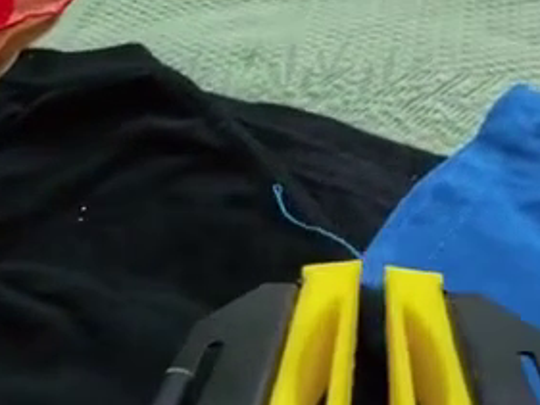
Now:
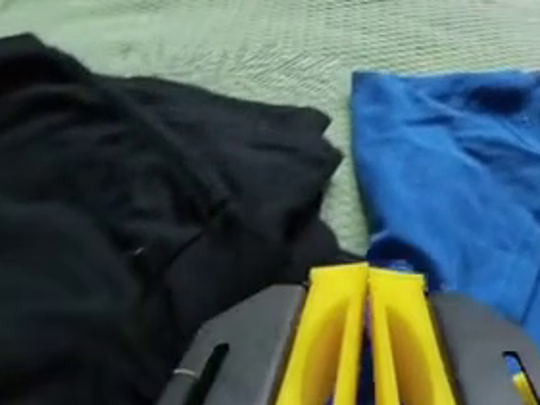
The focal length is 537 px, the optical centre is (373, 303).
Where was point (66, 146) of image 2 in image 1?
[183, 204]
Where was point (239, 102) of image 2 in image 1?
[388, 146]
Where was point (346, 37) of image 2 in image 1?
[512, 49]
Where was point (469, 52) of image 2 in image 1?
out of view
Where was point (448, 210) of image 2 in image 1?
out of view
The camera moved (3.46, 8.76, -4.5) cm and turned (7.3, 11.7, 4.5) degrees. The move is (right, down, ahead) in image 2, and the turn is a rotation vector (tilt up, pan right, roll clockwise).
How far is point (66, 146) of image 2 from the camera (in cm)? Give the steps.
Match in image 1: (183, 204)
Lens distortion: too large to triangulate
Estimated depth ≈ 29.3 cm
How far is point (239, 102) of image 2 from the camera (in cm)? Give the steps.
Match in image 1: (388, 146)
Lens distortion: too large to triangulate
Estimated depth ≈ 34.4 cm
